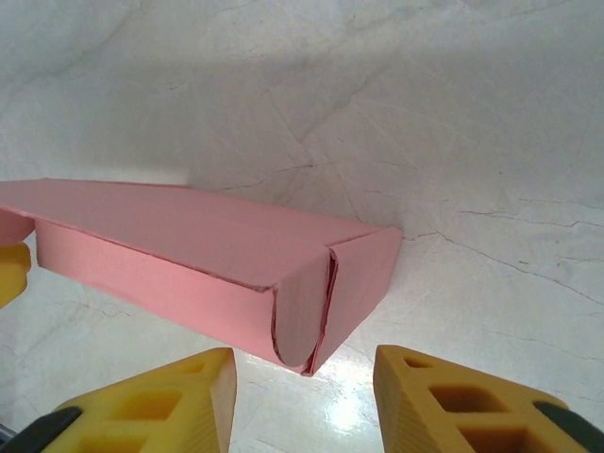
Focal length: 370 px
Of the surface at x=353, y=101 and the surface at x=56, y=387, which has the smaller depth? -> Going with the surface at x=353, y=101.
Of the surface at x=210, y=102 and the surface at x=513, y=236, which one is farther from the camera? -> The surface at x=210, y=102 is more distant.
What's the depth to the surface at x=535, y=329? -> It's roughly 17.8 cm from the lens.
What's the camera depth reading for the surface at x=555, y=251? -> 17.4 cm or so.
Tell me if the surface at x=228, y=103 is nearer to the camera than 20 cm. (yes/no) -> No
